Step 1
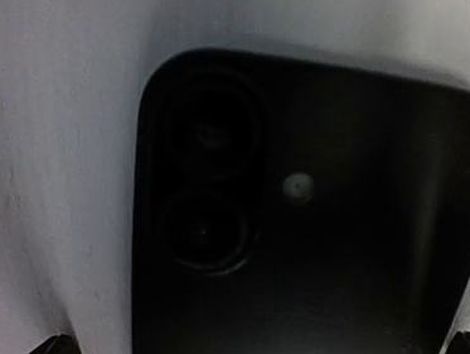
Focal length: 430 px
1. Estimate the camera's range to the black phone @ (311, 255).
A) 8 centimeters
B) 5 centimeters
A)
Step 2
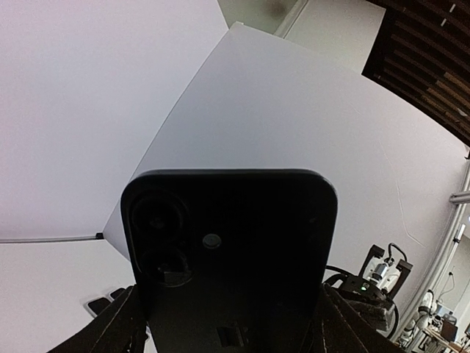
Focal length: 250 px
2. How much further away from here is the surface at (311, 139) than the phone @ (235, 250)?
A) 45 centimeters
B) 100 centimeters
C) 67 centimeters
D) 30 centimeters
C)
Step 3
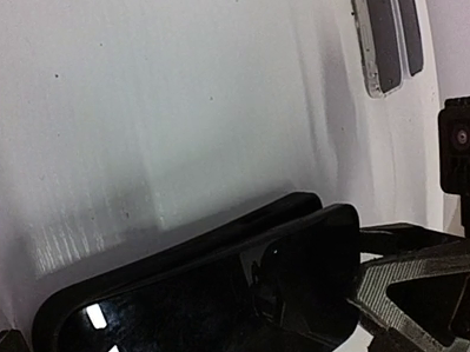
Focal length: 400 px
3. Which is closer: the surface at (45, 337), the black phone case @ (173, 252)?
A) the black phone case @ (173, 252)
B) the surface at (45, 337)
B)
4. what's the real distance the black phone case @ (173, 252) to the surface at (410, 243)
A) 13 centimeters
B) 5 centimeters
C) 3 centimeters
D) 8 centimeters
A)
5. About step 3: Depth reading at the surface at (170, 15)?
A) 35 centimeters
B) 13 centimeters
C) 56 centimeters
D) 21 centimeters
B)
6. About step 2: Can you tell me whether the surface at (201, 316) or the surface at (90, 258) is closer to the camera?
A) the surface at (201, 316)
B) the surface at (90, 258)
A)
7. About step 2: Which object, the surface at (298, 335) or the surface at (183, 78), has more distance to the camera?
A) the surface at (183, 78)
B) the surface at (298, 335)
A)
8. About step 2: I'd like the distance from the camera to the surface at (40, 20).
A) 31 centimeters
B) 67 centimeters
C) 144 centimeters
A)
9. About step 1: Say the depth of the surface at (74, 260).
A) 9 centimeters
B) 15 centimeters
A)
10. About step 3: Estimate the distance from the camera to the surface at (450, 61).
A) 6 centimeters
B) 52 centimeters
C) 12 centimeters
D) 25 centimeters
B)
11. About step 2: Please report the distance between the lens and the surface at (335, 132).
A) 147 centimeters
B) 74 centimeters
B)
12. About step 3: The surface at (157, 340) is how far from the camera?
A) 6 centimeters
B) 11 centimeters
B)
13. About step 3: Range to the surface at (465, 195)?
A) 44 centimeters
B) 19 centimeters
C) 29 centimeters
B)
